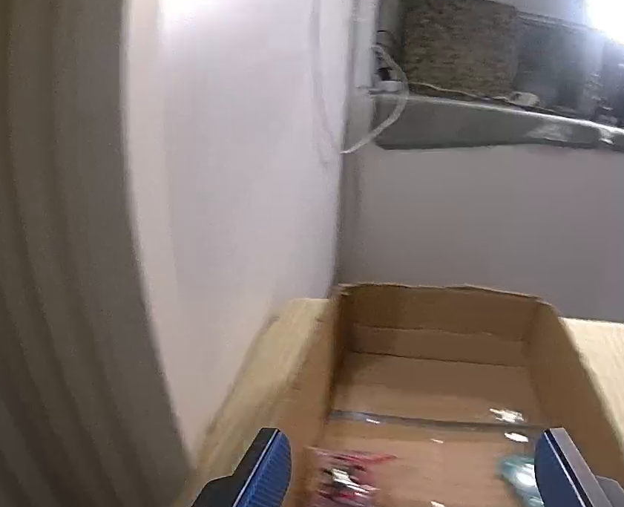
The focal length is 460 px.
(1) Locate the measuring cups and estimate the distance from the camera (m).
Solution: I can't spot any measuring cups.
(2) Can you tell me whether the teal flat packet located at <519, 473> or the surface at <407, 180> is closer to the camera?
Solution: Should be the teal flat packet located at <519, 473>.
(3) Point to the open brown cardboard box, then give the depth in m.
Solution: <559, 335>, 0.275 meters
